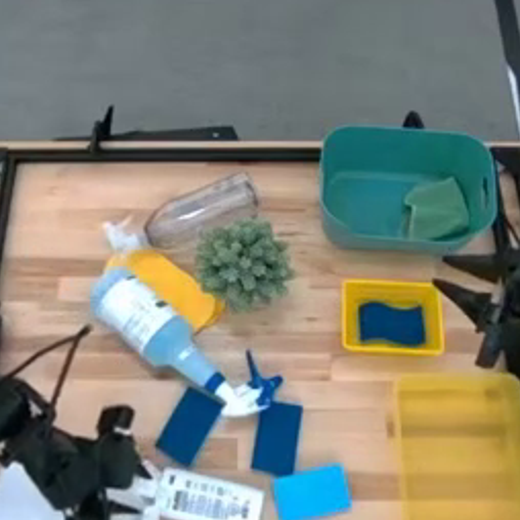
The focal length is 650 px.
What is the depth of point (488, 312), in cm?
74.3
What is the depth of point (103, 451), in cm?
80.0
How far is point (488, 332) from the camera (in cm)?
71.5
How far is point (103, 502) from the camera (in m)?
0.818
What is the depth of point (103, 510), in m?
0.815
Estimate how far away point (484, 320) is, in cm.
74.0
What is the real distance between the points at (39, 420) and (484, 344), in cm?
50.6
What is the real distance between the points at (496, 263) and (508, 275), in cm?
2.8
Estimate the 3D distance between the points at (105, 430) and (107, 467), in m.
0.094
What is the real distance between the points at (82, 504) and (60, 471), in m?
0.133
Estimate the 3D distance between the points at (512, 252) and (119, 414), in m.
0.536
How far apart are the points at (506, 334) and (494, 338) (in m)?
0.017
